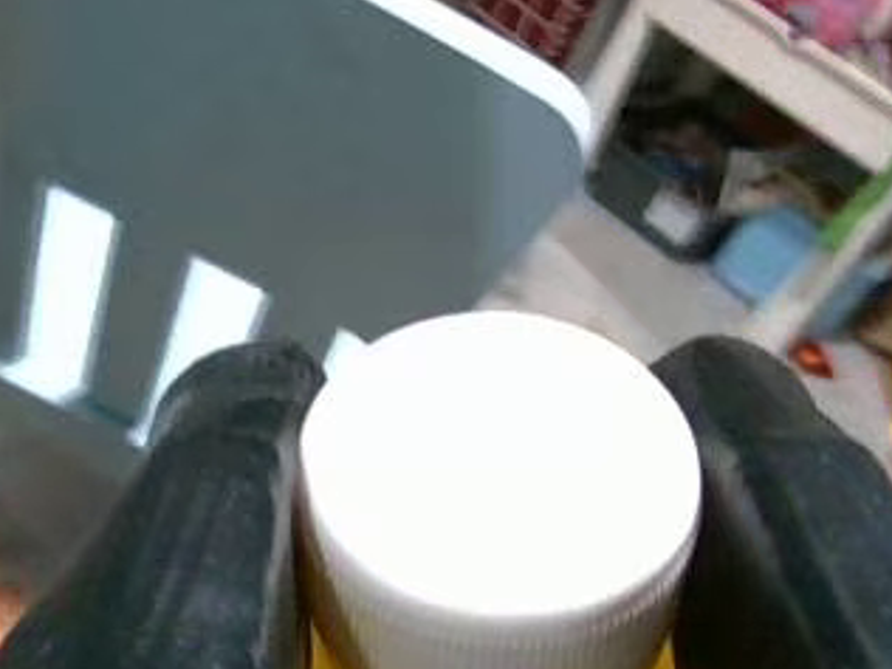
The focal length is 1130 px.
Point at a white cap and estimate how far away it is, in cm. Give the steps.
Location: (498, 461)
Edge pixels: (314, 532), (692, 532)
Size in the image = 692 - 314 = 378 px
Actual size: about 2.5 cm
Distance from the camera = focal length * actual size / size in the image = 1130 * 2.5 / 378 = 7.5 cm
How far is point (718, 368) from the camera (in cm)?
8.8
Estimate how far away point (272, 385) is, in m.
0.084
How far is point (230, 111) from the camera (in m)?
0.502
